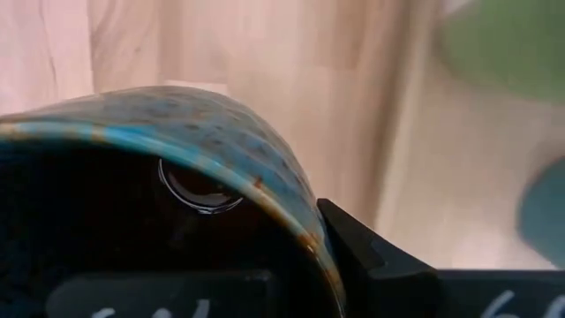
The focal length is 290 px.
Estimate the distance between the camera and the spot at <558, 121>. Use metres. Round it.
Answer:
0.18
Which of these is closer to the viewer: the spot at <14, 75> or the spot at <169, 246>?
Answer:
spot at <169, 246>
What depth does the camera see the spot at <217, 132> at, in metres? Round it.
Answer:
0.07
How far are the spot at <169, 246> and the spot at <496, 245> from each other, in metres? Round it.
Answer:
0.22
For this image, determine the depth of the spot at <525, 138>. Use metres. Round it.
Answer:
0.18
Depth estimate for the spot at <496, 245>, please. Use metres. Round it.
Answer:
0.20
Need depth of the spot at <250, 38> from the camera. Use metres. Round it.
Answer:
0.20
